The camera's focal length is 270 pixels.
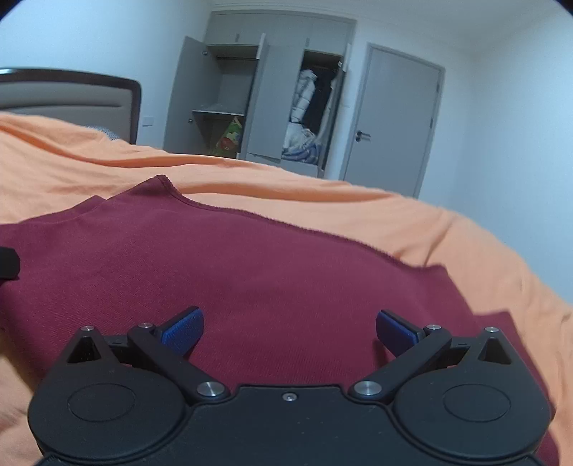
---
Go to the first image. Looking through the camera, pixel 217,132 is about 3.40 m away.
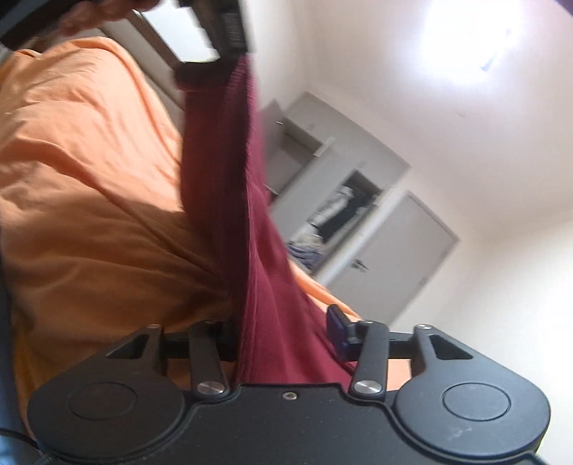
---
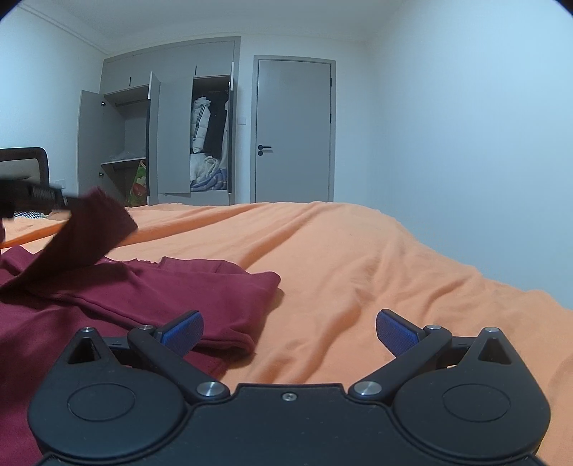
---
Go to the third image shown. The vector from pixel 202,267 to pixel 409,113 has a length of 2.20 m.
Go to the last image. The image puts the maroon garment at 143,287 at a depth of 0.25 m.
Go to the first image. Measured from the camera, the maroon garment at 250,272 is 0.21 m away.
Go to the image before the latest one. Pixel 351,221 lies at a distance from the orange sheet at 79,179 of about 3.19 m.
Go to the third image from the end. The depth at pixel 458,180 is 2.47 m.
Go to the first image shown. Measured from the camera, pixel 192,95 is 2.70 m away.
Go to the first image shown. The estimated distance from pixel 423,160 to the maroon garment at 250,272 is 3.00 m.
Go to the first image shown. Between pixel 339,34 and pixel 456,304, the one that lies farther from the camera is pixel 339,34.
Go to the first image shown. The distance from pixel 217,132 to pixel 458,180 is 3.15 m.
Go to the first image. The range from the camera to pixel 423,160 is 2.62 m.
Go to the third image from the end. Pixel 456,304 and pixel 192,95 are 3.39 m apart.
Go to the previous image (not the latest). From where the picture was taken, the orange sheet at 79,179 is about 0.23 m away.
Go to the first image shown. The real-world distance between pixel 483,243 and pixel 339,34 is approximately 2.89 m.
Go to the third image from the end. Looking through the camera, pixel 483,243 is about 0.50 m away.
